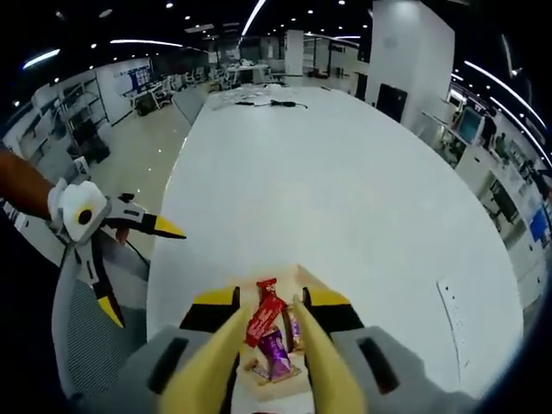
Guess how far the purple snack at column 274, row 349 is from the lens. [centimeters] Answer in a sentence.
In this image, the depth of the purple snack at column 274, row 349 is roughly 19.1 centimeters.

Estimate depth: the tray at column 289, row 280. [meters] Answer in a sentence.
In this image, the depth of the tray at column 289, row 280 is roughly 0.277 meters.

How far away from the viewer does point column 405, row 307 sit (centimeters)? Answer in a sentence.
From the lens, point column 405, row 307 is about 23.0 centimeters away.

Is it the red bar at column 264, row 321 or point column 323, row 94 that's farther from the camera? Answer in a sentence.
Of the red bar at column 264, row 321 and point column 323, row 94, the one sitting further away is point column 323, row 94.

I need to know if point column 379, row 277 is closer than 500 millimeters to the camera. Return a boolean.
True

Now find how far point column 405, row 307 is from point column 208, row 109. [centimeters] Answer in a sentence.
The straight-line distance between point column 208, row 109 and point column 405, row 307 is 123.1 centimeters.

